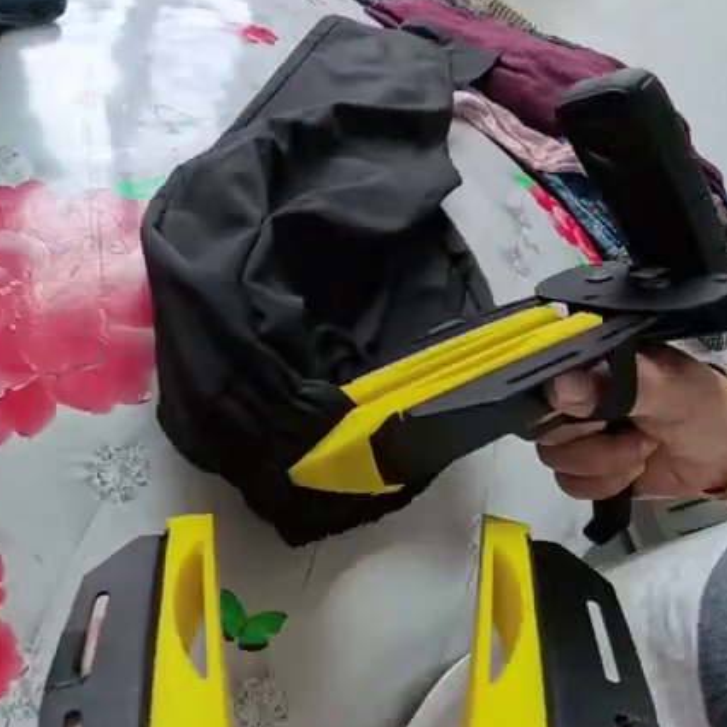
1. depth from camera for the spot at <318, 664>
[m]
0.24
2. So which is further, the spot at <386, 673> or the spot at <38, 164>?
spot at <38, 164>
3. Looking at this photo, what's the depth of the spot at <115, 229>, in m?
0.34
4. How far into the scene is the spot at <87, 459>, counting from the camera, in m?
0.24
5. Tell me which of the spot at <536, 490> and the spot at <72, 557> sits nearer to the lens.
spot at <72, 557>
6. I want to know how far the spot at <318, 664> is from the spot at <87, 459>. [m]
0.18
7. Say how far the spot at <38, 164> is from the spot at <386, 673>. [m]
0.47
